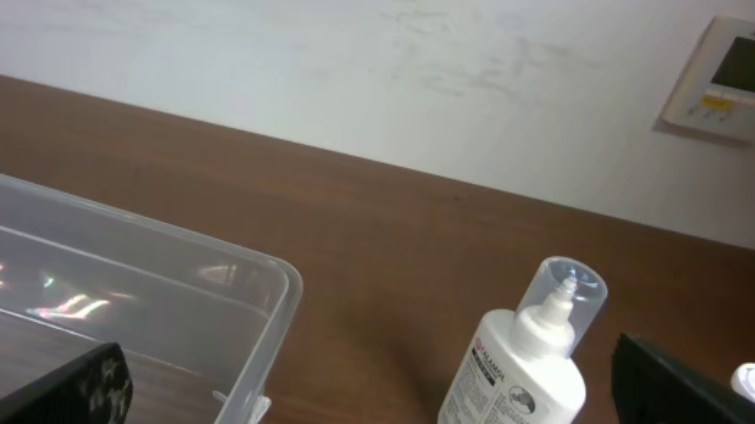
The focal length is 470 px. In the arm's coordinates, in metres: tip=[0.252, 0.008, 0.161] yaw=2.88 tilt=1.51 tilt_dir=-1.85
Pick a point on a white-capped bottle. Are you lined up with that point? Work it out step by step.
White-capped bottle: pixel (518, 391)
Going straight down, the gripper lands: below the picture
Offset right in the picture ≈ 0.098 m
Offset up in the picture ≈ 0.083 m
Picture right, in the arm's axes = (cos(yaw), sin(yaw)) = (cos(2.88), sin(2.88)) = (-0.966, 0.259)
Picture up, in the arm's axes = (-sin(yaw), cos(yaw)) = (-0.259, -0.966)
Move = offset right × picture right + offset up × picture up = 0.098 × (-0.966, 0.259) + 0.083 × (-0.259, -0.966) = (-0.116, -0.055) m
New position = tip + move = (0.252, 0.008) + (-0.116, -0.055) = (0.136, -0.047) m
Distance to move = √((-0.116)² + (-0.055)²) = 0.128 m
Lined up (within 0.02 m)? 0.128 ≥ 0.02, so no
